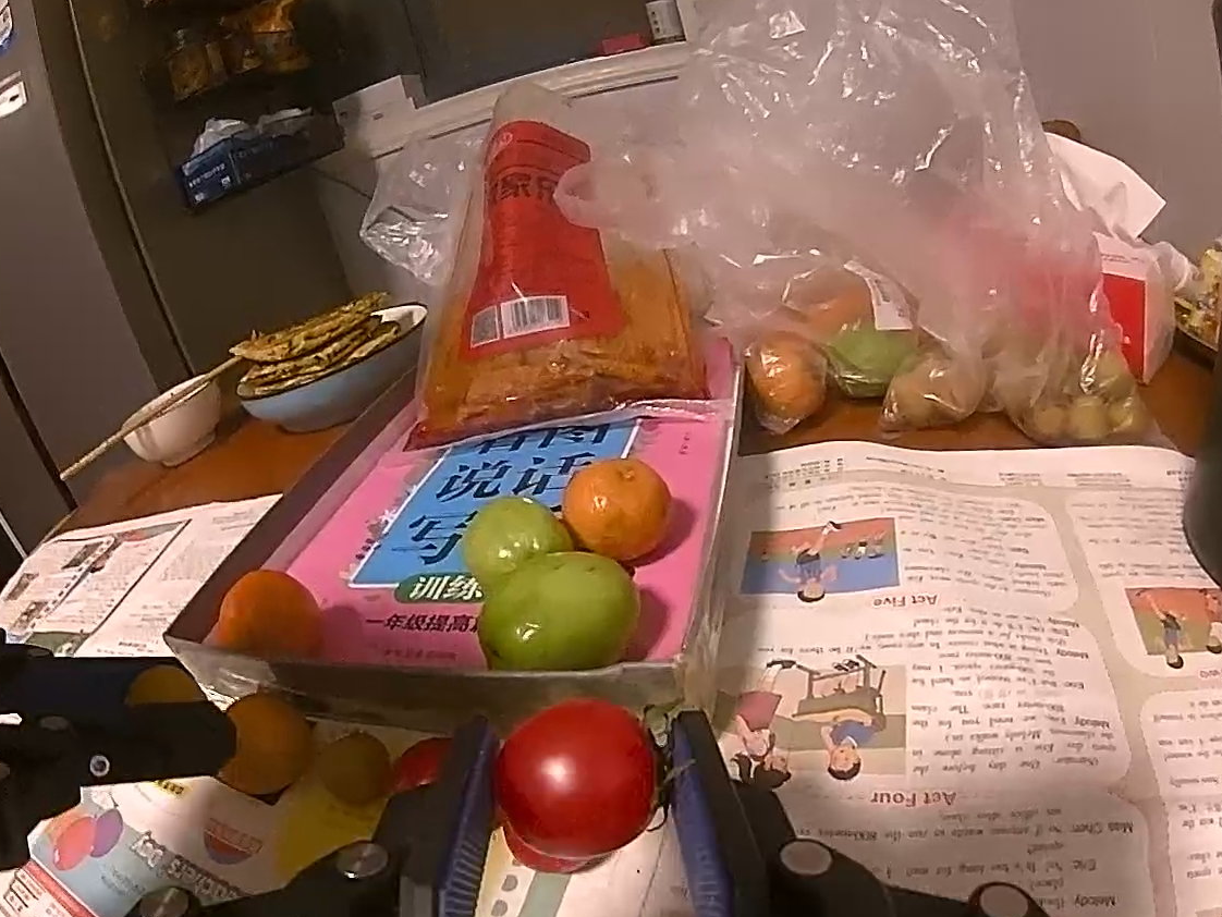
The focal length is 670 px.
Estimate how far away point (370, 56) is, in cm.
114.2
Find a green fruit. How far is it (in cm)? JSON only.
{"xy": [560, 612], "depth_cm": 19.7}
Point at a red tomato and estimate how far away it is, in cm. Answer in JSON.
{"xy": [578, 774], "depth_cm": 10.6}
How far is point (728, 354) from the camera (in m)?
0.360
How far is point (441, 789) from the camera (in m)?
0.097
